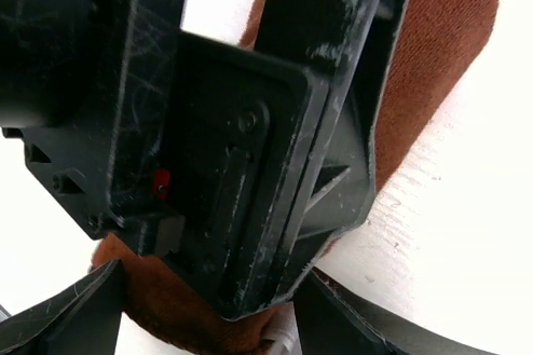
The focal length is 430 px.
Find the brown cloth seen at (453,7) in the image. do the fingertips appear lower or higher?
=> lower
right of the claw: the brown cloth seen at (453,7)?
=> yep
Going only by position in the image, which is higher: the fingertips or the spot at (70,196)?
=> the spot at (70,196)
